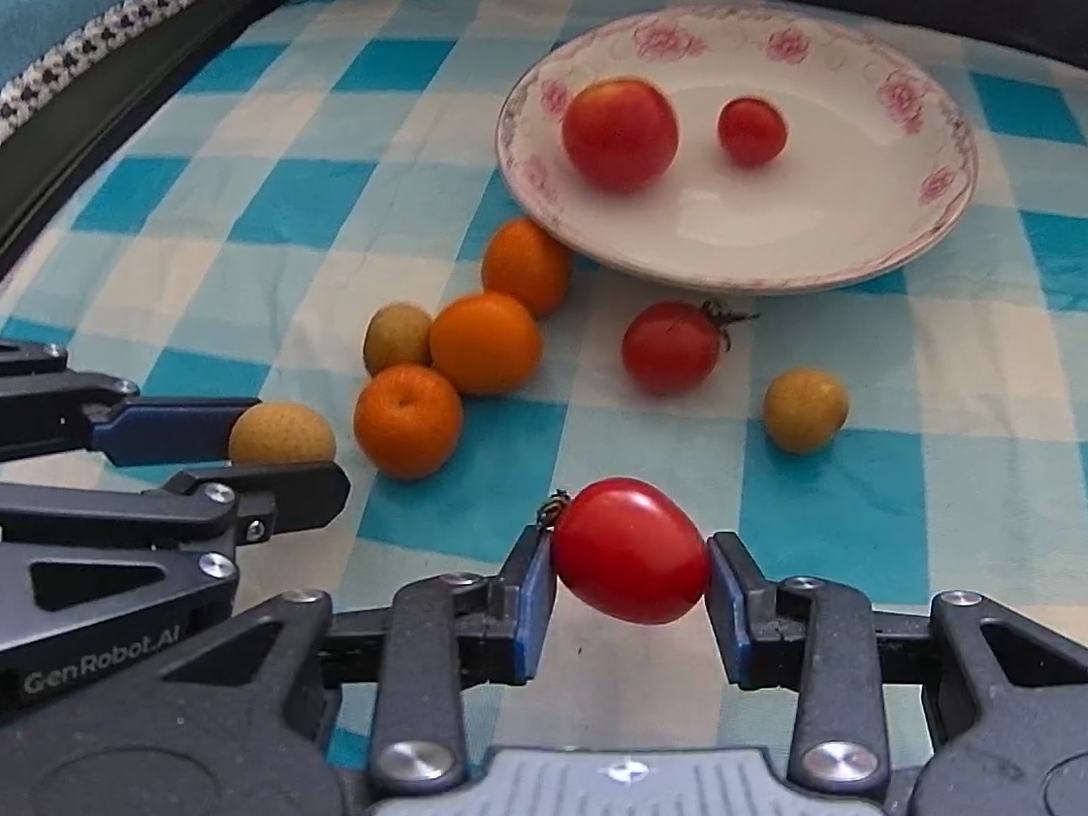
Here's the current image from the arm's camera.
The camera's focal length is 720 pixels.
With the flowered white plate at (870, 179) as the fixed target, is the orange at (406, 408) moved down or up in the image? Answer in JSON.
Answer:
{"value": "up"}
Compared with the flowered white plate at (870, 179), is the red tomato at (627, 552) farther from the camera or closer to it? Answer in JSON.
Answer:
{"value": "closer"}
If you use the red tomato at (627, 552) as a reference, is the flowered white plate at (870, 179) on the left or the right in the photo? Answer in JSON.
Answer:
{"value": "right"}
If the robot picked up the red tomato at (627, 552), which way would it have to carry it in the image to reach the flowered white plate at (870, 179), down or up? Answer in JSON.
Answer:
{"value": "up"}
